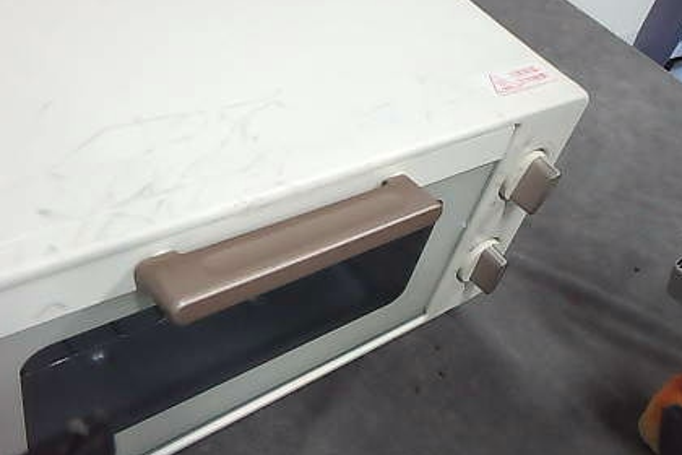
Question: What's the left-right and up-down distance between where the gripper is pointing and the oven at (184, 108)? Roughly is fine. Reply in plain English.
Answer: Shift it 9 cm to the left and 2 cm up.

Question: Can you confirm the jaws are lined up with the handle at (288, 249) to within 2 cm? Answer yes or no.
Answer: no

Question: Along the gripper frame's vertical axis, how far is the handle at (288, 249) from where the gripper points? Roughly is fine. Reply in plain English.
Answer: In gripper coordinates, the vertical correction needed to align with the handle at (288, 249) is 3 cm down.

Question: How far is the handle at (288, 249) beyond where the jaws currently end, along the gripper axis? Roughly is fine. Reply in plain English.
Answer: Roughly 17 cm.

